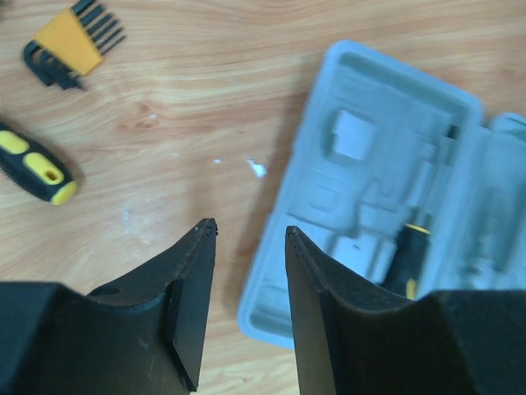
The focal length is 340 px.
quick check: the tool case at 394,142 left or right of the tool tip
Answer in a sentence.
The lateral correction needed for the tool case at 394,142 is to the right.
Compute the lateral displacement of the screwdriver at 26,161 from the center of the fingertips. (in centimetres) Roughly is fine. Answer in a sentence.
The arm's lateral step to align the jaws with the screwdriver at 26,161 is 13 cm to the left.
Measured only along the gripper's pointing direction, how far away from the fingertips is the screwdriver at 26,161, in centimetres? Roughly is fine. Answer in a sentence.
In the gripper's forward direction, the gap from the tips to the screwdriver at 26,161 measures 5 cm.
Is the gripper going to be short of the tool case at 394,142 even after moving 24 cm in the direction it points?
No
